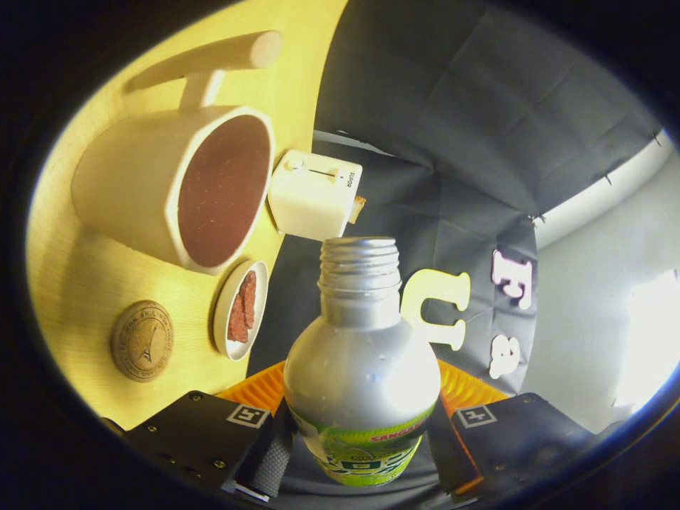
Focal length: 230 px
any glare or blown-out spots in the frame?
Yes, overexposed at the right edge
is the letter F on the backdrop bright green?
No, the F is pale pinkish white.
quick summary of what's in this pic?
Fisheye view of a silver and green metal bottle at the gripper, with a white pot-like vessel, a small toaster, a dish of reddish-brown food and a round coaster on a wooden surface, plus letters near a black backdrop.
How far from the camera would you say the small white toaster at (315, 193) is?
365 mm
